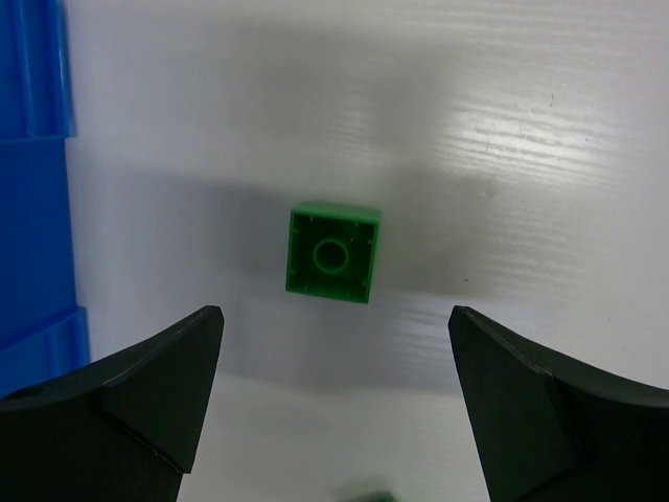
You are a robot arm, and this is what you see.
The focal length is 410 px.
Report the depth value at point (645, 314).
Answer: 15.8 centimeters
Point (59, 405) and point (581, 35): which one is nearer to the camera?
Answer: point (59, 405)
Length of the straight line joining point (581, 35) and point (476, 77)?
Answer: 3.5 centimeters
